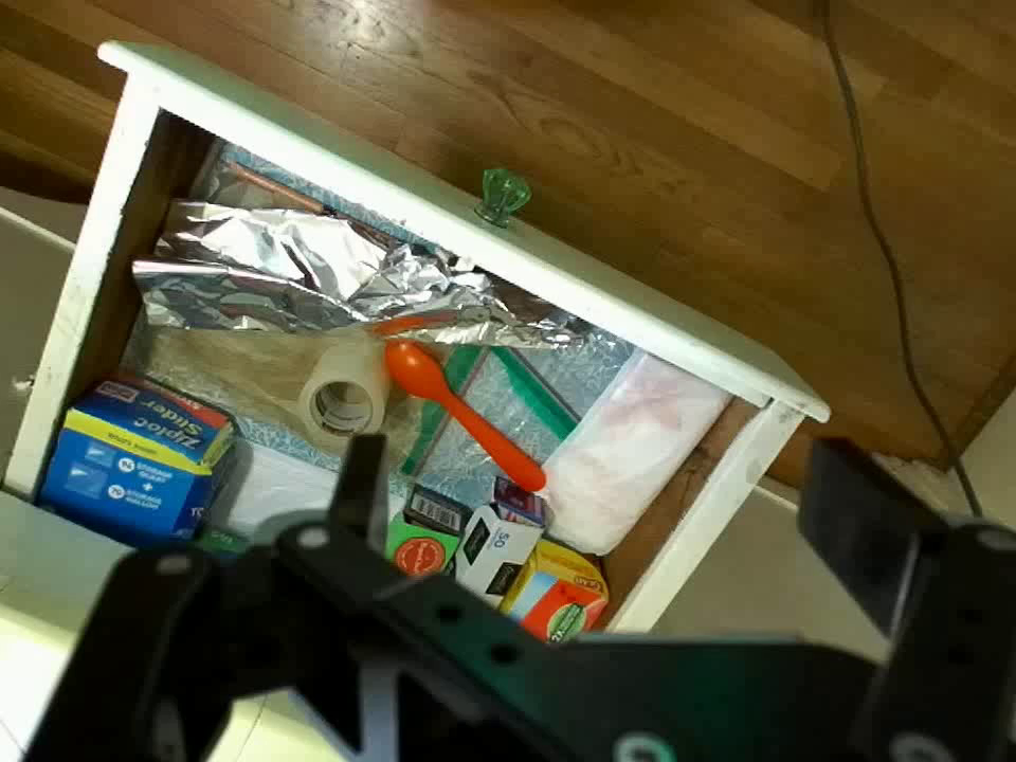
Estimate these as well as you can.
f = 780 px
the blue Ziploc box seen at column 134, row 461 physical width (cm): 11
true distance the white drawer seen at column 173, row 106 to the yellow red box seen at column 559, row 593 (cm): 40
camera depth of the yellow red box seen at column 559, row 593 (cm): 56
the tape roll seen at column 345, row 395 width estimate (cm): 6
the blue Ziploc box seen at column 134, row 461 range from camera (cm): 52
